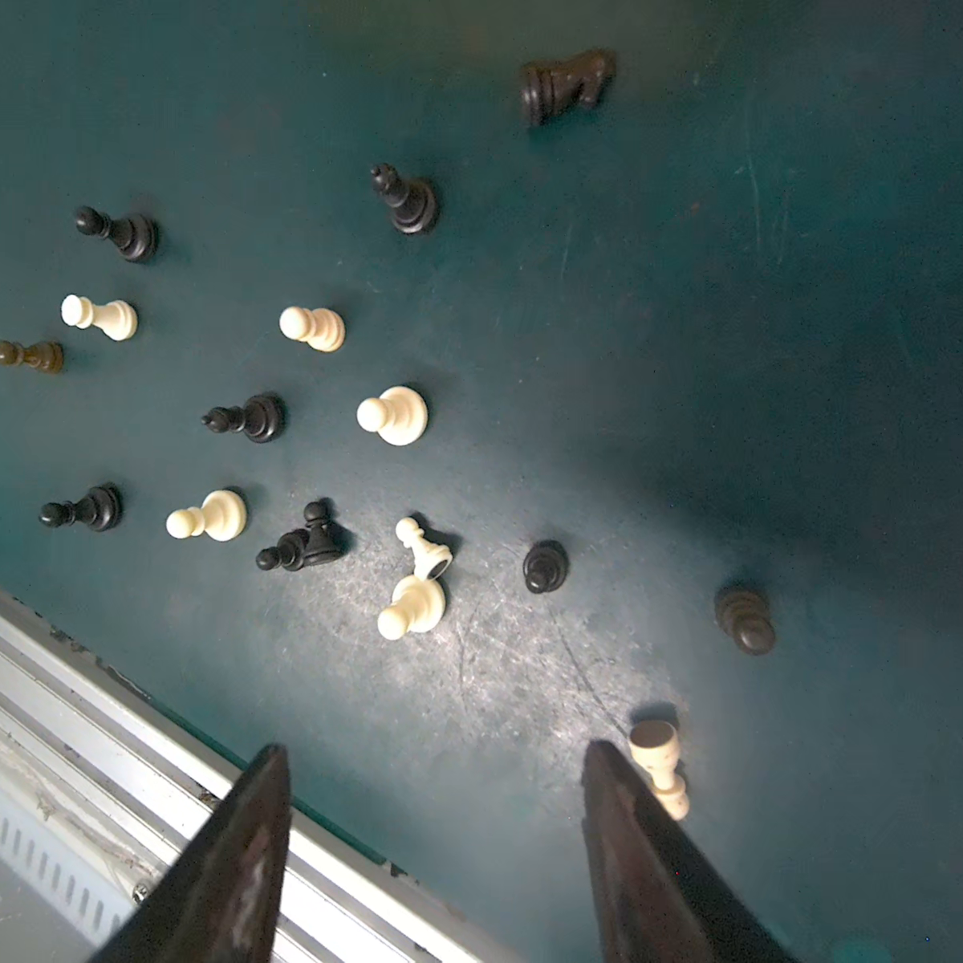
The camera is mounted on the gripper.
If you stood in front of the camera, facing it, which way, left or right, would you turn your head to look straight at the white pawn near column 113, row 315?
right

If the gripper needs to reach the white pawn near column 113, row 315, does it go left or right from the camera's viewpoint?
left

